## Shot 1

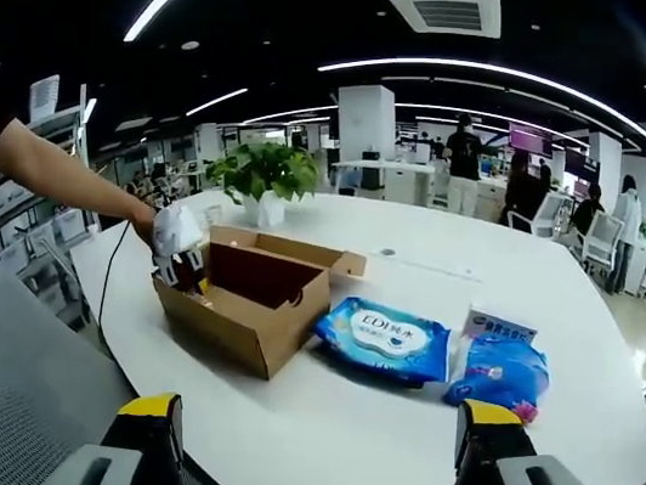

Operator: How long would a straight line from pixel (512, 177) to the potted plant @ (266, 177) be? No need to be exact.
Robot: around 260cm
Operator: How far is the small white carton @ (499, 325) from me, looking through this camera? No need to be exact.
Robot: around 29cm
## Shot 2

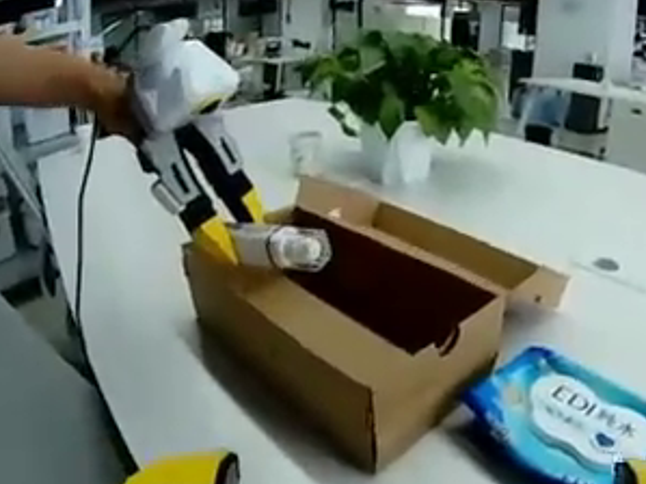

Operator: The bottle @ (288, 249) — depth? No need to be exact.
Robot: around 35cm
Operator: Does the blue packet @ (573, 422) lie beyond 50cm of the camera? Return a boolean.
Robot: false
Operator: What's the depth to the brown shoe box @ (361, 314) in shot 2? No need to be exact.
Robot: around 49cm
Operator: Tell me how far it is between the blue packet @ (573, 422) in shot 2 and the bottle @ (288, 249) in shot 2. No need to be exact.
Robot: around 25cm
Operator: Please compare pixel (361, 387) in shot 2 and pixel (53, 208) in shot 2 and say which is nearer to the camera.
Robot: pixel (361, 387) in shot 2
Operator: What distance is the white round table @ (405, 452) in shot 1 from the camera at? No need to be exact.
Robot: around 19cm
